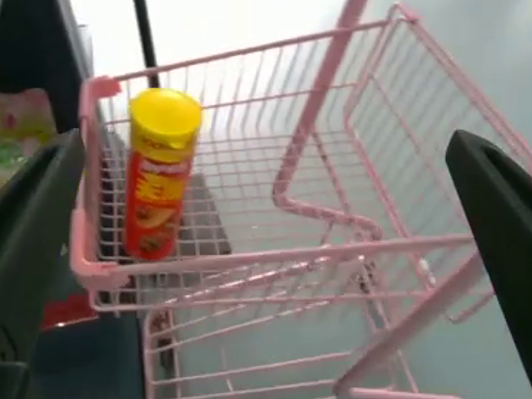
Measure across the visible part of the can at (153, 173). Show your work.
Actual size ≈ 6.2 cm
Edges: (127, 173), (188, 175)
Apparent size = √((188 − 127)² + (175 − 173)²) = 61 px
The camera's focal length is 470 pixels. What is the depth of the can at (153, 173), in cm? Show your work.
Depth = focal length × actual size ÷ apparent size = 470 × 6.2 ÷ 61 = 47.8 cm
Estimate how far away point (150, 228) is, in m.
0.52
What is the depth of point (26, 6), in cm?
62.4
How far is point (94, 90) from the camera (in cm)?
62.0
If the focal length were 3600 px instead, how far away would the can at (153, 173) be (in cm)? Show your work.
Depth = focal length × actual size ÷ apparent size = 3600 × 6.2 ÷ 61 = 365.9 cm
